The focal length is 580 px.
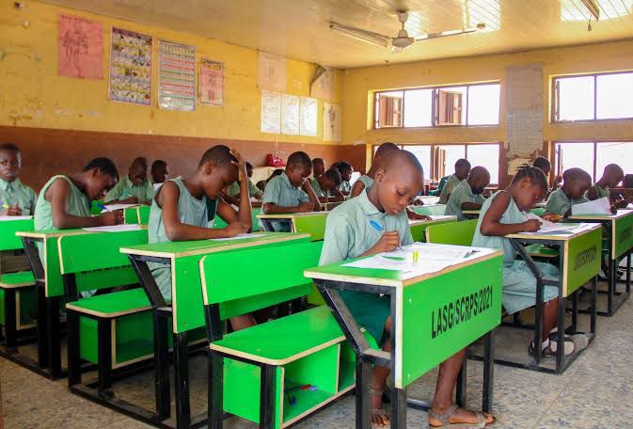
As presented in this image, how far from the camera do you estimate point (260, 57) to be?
387 inches

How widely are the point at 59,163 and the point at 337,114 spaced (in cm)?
613

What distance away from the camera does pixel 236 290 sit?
7.16 feet

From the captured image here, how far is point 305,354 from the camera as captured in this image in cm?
203

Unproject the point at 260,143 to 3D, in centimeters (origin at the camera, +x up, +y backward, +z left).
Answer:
(122, -995, 97)

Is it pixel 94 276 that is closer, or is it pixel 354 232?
pixel 354 232

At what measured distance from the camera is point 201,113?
8.81 meters

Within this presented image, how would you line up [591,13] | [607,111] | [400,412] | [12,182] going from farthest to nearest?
[607,111] → [591,13] → [12,182] → [400,412]

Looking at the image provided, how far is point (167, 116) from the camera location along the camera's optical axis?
8.30m

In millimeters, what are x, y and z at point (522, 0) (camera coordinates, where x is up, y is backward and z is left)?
(2554, -6906, -2459)

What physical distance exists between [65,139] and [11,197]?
8.57 ft

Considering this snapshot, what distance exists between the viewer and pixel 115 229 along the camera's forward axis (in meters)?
3.18

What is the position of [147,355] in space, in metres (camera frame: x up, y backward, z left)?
(-0.71, -2.93, 0.86)

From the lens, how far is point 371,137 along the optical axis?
1162 centimetres

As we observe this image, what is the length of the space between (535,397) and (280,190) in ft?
10.0

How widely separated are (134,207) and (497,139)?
727 cm

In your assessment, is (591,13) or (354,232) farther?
(591,13)

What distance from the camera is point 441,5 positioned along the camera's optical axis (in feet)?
23.7

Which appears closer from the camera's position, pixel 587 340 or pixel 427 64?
pixel 587 340

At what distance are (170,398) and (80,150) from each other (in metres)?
5.26

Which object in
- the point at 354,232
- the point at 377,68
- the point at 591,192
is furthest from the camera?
the point at 377,68

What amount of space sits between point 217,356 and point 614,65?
906 cm

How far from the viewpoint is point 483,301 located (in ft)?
7.65
